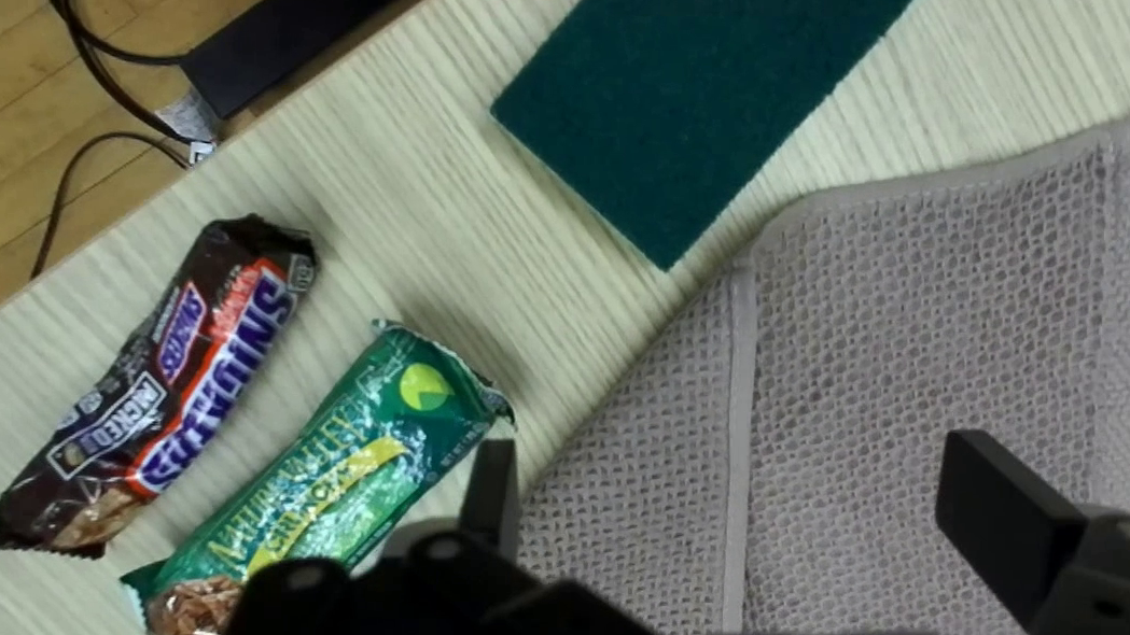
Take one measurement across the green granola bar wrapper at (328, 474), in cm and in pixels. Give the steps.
Actual size ≈ 13.0 cm
Edge pixels: (146, 631), (462, 361)
Apparent size = √((462 − 146)² + (631 − 361)²) = 416 px
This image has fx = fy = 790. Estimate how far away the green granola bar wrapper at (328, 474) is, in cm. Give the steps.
Distance from the camera = focal length × actual size / apparent size = 790 × 13.0 / 416 = 24.7 cm
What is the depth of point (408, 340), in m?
0.231
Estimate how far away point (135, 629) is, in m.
0.264
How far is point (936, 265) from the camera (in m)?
0.256
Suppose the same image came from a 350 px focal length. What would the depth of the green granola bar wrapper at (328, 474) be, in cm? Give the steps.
Distance from the camera = focal length × actual size / apparent size = 350 × 13.0 / 416 = 10.9 cm
